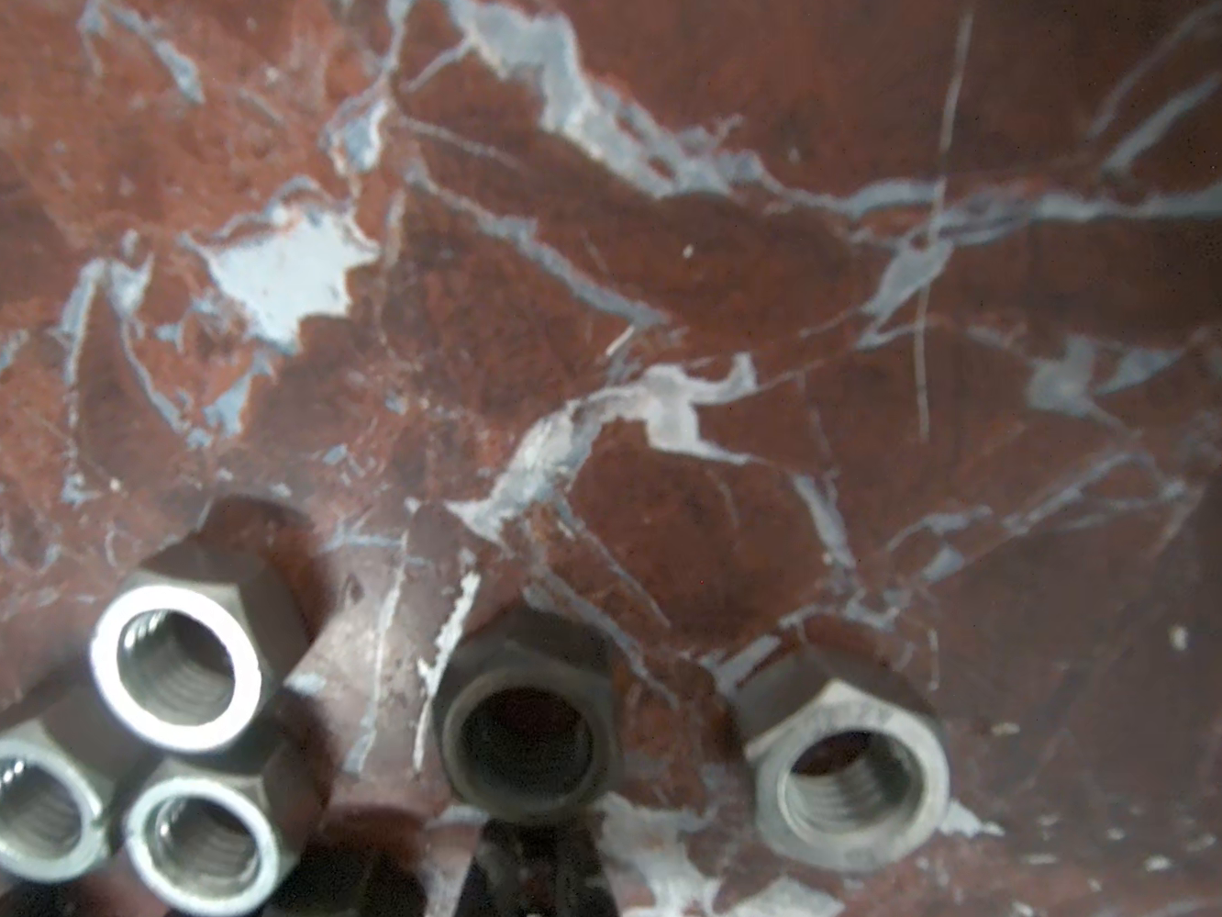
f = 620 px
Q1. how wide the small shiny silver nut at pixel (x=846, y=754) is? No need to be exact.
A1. About 2 centimetres

